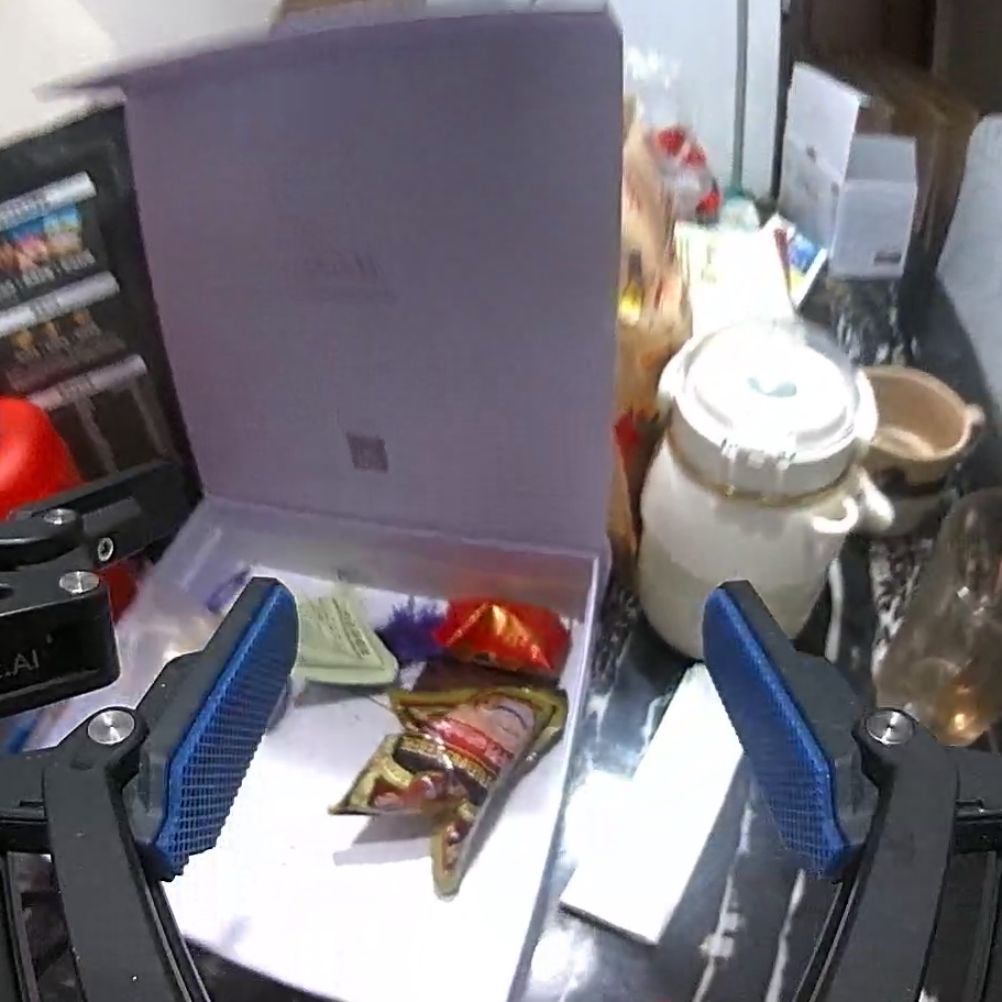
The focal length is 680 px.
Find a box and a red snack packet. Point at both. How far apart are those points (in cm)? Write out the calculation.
Box: pixel (847, 182), depth ≈ 57.5 cm
Red snack packet: pixel (499, 634), depth ≈ 30.4 cm
Gap in the image plane ≈ 46.9 cm
Depth gap = 57.5 - 30.4 = 27.1 cm
Distance = √(gap in the image plane² + depth gap²) = √(46.9² + 27.1²) = 54.2 cm
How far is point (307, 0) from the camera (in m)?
0.441
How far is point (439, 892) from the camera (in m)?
0.230
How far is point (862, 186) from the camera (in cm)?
57.3
